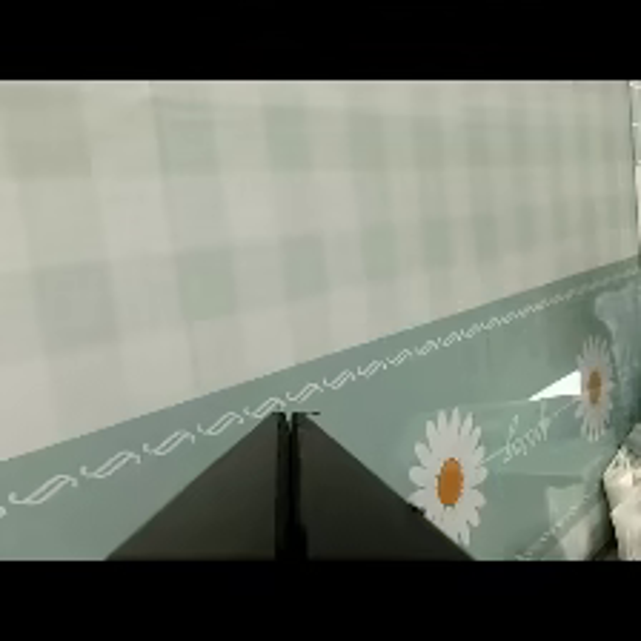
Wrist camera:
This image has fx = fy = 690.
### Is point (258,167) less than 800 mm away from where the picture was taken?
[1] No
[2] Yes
2

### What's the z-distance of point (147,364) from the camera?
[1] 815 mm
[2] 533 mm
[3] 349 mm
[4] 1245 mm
3

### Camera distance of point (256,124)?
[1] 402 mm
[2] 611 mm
1

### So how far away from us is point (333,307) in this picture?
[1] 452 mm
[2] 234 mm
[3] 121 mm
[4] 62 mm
1

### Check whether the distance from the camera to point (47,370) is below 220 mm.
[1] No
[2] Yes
1

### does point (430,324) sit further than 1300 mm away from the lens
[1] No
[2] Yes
1

